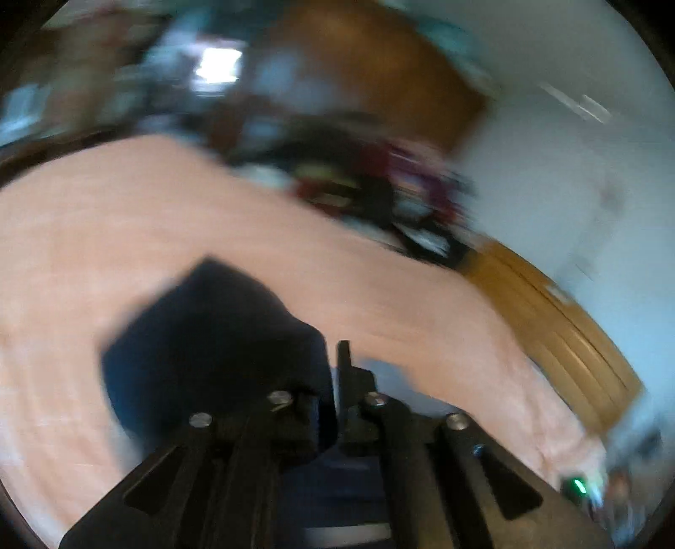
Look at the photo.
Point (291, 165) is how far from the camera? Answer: I'd say 1.5 metres.
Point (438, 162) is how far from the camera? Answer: I'd say 1.8 metres.
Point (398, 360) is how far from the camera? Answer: I'd say 0.6 metres.
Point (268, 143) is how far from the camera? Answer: I'd say 1.4 metres.
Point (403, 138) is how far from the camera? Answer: I'd say 1.7 metres.
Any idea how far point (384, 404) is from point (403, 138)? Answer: Close to 2.1 metres.
